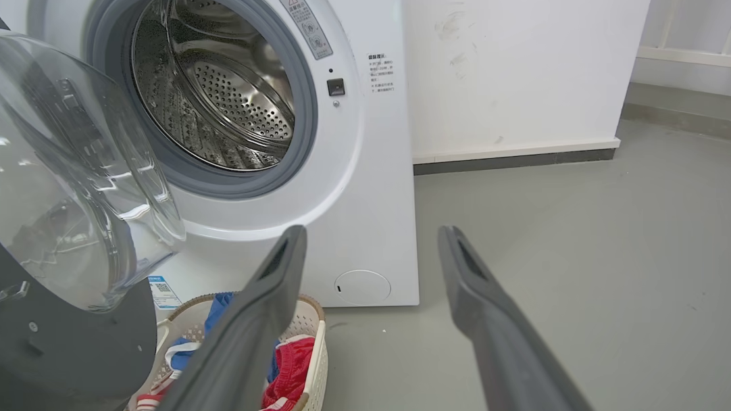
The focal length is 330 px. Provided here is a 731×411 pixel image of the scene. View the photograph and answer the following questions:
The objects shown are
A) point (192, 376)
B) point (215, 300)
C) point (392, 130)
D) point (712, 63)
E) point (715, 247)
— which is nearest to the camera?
point (192, 376)

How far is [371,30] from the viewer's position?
0.404 meters

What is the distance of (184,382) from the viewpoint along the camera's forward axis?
0.063 m

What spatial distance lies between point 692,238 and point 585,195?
26.2cm

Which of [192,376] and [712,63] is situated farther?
[712,63]

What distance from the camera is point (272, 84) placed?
843 millimetres

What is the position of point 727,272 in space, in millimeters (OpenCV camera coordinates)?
(778, 143, 678)

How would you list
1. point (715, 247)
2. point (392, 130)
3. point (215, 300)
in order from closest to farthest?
point (392, 130), point (215, 300), point (715, 247)

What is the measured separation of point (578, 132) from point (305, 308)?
100.8cm

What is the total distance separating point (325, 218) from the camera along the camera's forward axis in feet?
1.878

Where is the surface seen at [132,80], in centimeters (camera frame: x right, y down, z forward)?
(-38.1, -20.4, 54.5)

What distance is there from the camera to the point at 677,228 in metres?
0.804

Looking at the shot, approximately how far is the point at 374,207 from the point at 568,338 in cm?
45.1

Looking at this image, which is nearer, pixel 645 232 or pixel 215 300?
pixel 215 300

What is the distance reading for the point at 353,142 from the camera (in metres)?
0.504

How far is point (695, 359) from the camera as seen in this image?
0.547 metres

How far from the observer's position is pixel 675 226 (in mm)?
808

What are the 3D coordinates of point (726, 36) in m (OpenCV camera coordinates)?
(1.287, -0.603, 1.130)

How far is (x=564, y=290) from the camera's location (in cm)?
70.7

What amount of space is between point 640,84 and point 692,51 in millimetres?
203

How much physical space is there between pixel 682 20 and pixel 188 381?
1793 mm

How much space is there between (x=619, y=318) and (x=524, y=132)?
24.94 inches

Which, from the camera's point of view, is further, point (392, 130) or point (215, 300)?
point (215, 300)
